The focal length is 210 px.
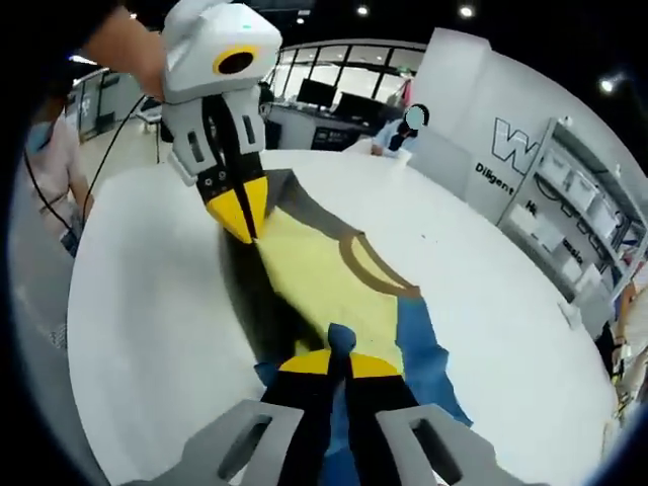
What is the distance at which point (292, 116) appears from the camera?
6.442 ft

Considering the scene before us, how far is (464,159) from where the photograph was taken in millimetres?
1050

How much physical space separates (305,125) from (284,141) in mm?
385

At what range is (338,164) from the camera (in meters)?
0.614

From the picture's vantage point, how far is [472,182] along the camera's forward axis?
202.2cm

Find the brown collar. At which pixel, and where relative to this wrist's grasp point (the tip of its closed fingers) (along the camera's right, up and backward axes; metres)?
[370, 265], offset (0.034, 0.039, -0.154)

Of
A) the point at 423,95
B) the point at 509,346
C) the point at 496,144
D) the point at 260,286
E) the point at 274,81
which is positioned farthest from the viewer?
the point at 274,81

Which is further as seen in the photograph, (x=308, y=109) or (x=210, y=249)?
(x=308, y=109)

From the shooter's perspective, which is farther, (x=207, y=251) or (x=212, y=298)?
(x=207, y=251)

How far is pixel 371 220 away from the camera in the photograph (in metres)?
0.391

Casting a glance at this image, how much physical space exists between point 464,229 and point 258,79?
24.04 inches

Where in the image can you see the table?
[132,304]

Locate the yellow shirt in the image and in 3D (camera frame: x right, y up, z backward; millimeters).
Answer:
(324,278), at (-12, -28, -230)

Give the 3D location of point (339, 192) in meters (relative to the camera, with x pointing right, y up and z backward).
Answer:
(0.008, 0.129, -0.445)

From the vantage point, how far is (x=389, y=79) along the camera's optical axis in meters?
2.656

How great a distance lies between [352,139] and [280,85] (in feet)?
12.996

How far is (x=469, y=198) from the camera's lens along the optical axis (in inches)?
82.75

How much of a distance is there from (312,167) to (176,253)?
16.14 inches

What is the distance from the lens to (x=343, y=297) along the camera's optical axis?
22.4cm

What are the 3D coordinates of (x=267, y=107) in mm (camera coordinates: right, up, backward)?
(-865, 1845, -2164)
